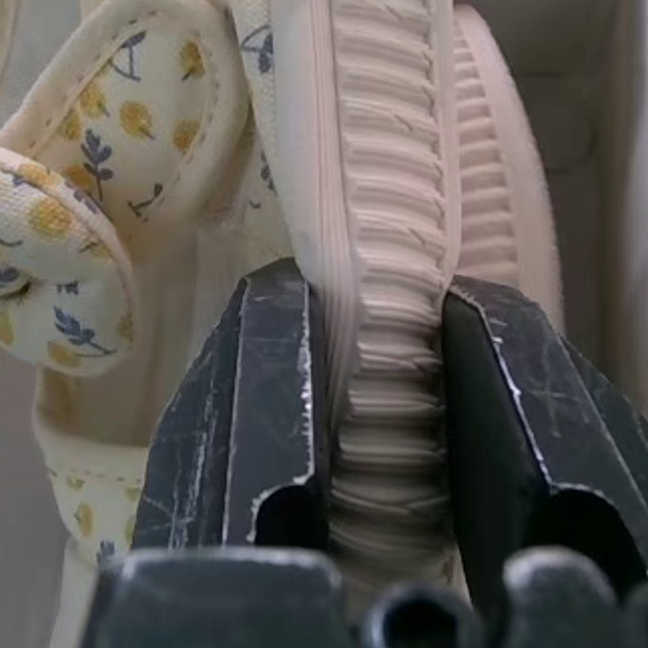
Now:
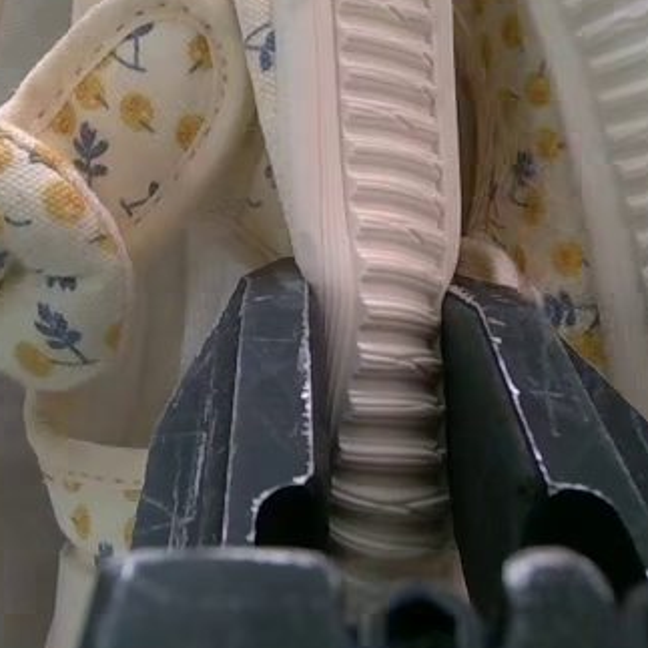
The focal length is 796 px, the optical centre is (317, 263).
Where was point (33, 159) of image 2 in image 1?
moved
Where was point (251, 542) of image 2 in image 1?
on the gripper
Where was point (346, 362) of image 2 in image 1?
moved
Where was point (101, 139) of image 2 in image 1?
moved
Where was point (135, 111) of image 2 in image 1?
moved
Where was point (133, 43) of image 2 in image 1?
moved
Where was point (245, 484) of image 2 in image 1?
on the gripper
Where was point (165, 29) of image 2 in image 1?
moved
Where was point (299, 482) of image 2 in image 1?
on the gripper
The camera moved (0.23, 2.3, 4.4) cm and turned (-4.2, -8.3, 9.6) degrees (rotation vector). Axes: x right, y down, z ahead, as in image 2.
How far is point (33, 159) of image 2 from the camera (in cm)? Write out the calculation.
Match in image 1: it moved, so can't triangulate
Estimated depth ≈ 9.5 cm
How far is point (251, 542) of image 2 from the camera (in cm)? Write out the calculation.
Match in image 1: it moves with the camera, so can't triangulate
Estimated depth ≈ 5.9 cm
